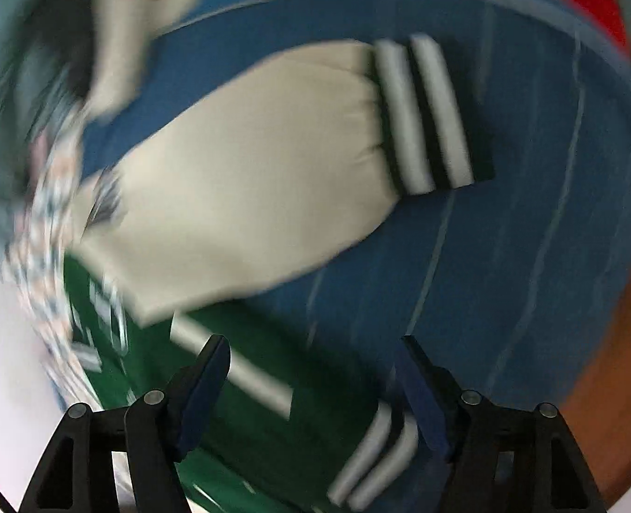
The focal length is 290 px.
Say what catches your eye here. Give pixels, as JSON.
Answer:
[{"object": "cream sleeve", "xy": [244, 181]}, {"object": "striped cuff", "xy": [430, 116]}]

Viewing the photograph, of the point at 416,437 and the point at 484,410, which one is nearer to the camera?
the point at 484,410

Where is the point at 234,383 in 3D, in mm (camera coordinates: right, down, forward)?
(-80, 126, 257)

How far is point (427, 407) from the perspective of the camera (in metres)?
0.074

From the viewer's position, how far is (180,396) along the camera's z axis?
70 millimetres

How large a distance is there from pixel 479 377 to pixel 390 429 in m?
0.079

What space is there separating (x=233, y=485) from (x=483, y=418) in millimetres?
417

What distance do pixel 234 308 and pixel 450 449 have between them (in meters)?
0.219

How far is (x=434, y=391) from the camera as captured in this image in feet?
0.243

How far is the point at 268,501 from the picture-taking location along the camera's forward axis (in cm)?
28.5

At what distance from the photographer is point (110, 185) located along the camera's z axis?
0.300 m

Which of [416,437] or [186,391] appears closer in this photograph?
[186,391]

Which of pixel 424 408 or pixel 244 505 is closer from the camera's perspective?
pixel 424 408

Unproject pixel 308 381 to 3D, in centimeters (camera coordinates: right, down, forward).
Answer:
(-0.5, 10.2, 22.0)

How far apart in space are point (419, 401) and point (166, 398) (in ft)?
0.260

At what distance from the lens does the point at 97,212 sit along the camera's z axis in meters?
0.309

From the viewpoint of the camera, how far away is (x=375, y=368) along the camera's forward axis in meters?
0.195

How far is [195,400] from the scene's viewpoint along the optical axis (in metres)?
0.072
